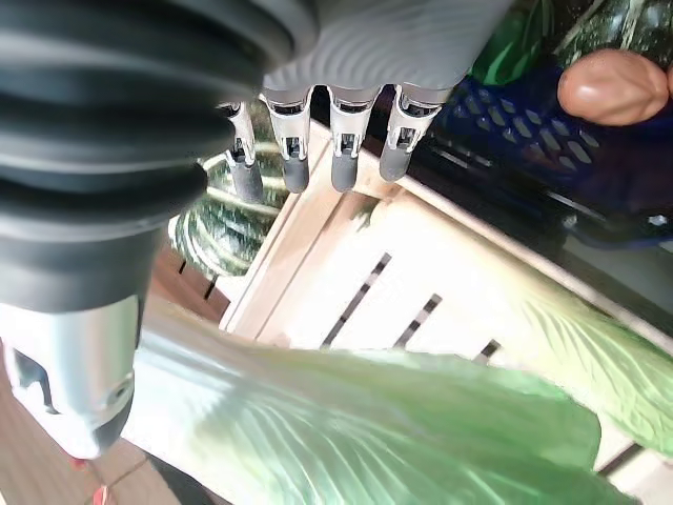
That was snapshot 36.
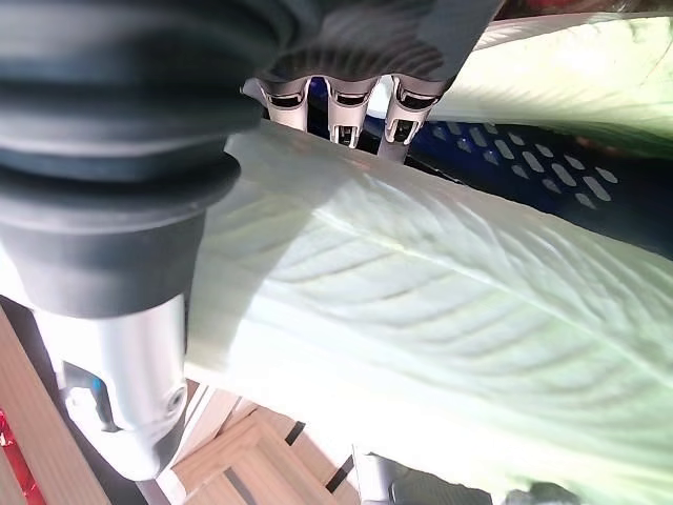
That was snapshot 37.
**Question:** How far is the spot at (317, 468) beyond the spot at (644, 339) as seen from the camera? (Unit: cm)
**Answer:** 37.2cm behind.

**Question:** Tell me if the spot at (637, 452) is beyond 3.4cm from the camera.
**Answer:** Yes.

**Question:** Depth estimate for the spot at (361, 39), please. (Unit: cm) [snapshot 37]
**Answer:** About 7.5cm.

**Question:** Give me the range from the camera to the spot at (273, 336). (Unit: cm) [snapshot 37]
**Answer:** Close to 8.8cm.

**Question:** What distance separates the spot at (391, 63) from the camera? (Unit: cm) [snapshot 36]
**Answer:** About 8.0cm from the camera.

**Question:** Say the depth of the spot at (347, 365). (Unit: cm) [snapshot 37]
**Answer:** That's 8.8cm.

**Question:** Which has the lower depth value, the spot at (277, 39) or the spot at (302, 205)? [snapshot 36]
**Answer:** The spot at (277, 39) sits closer.

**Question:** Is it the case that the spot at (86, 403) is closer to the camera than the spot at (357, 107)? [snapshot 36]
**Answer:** Yes.

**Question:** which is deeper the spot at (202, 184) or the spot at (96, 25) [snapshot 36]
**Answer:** The spot at (202, 184) is the farther one.

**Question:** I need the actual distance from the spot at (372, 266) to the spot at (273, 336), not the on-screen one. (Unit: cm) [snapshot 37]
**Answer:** ~3.2cm

